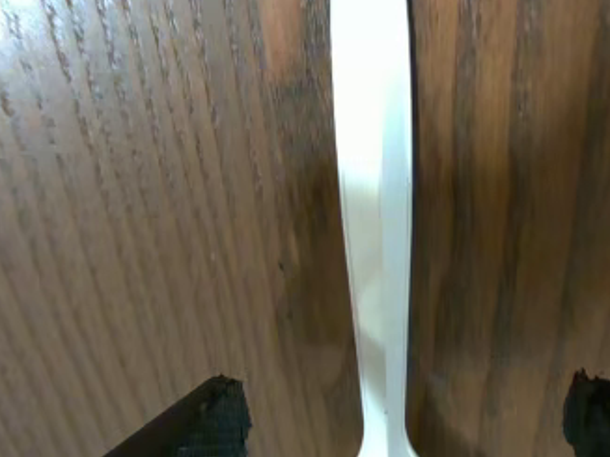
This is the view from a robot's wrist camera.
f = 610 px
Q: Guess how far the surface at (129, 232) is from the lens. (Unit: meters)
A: 0.105
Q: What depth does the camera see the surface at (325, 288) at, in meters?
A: 0.111
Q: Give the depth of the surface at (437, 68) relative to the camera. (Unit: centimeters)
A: 9.1
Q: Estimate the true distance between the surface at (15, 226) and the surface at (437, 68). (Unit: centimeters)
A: 7.2
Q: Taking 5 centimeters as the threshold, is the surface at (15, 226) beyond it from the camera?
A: Yes
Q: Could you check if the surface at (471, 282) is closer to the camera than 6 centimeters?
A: No
